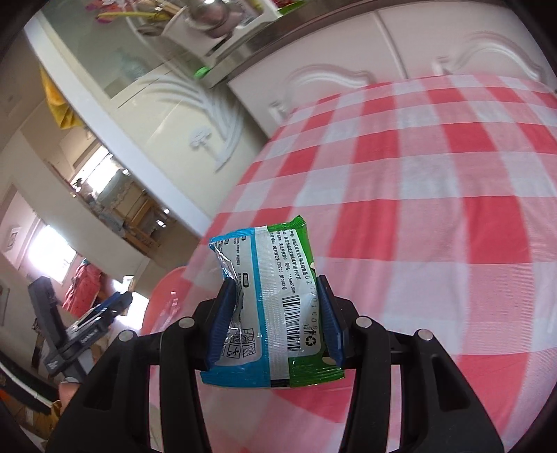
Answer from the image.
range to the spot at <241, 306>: 10.7 cm
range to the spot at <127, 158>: 35.8 cm
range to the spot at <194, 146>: 51.4 cm
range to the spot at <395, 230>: 14.3 cm
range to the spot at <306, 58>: 32.8 cm
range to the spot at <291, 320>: 10.1 cm
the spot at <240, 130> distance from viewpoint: 59.6 cm
